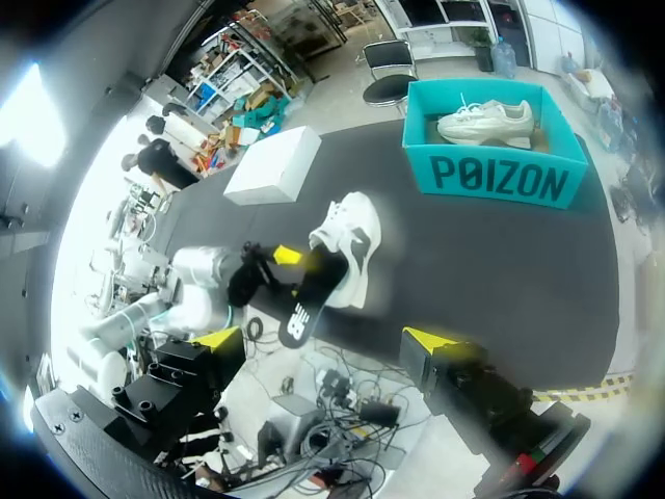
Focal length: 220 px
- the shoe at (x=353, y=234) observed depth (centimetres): 46.1
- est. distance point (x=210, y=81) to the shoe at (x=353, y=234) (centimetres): 443.4
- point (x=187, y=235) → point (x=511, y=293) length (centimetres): 160.1
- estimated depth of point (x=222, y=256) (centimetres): 43.6
